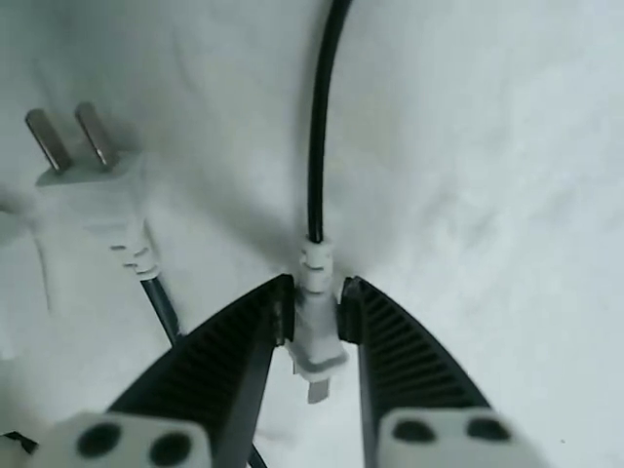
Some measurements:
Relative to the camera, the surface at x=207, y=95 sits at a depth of 10.8 cm.
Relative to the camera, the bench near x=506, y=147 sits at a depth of 10.5 cm.
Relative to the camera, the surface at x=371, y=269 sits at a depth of 13.0 cm.
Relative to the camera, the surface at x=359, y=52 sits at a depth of 9.8 cm.
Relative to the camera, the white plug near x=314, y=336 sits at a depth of 12.9 cm.
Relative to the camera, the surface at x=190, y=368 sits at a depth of 9.4 cm.
